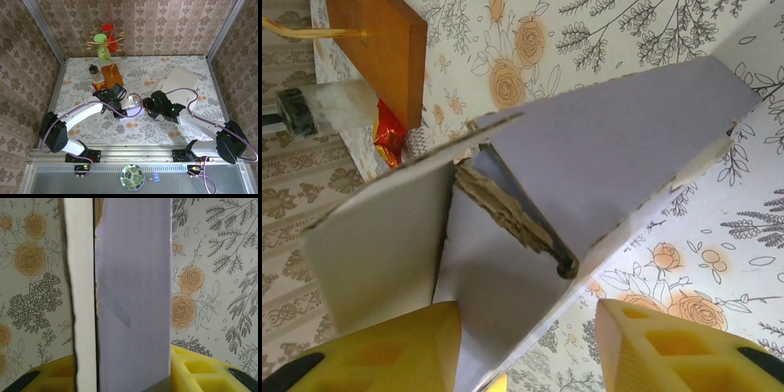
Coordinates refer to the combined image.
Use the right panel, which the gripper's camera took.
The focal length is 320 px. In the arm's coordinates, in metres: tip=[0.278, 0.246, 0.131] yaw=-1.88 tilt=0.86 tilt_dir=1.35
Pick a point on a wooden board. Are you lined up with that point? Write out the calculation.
Wooden board: at (376, 57)
Where the gripper would land if lowered straight down: (529, 317)
Gap right in the picture ≈ -0.346 m
Gap up in the picture ≈ 0.045 m
Picture right, in the arm's axes = (cos(yaw), sin(yaw)) = (cos(-1.88), sin(-1.88)) = (-0.304, -0.953)
Picture up, in the arm's axes = (-sin(yaw), cos(yaw)) = (0.953, -0.304)
Move = gap right * picture right + gap up * picture up = -0.346 * (-0.304, -0.953) + 0.045 * (0.953, -0.304) = (0.148, 0.316) m
New position = tip + move = (0.278, 0.246) + (0.148, 0.316) = (0.426, 0.562) m
Length of the move = sqrt(0.148^2 + 0.316^2) = 0.349 m
Lined up (within 0.02 m)? 0.349 >= 0.02, so no
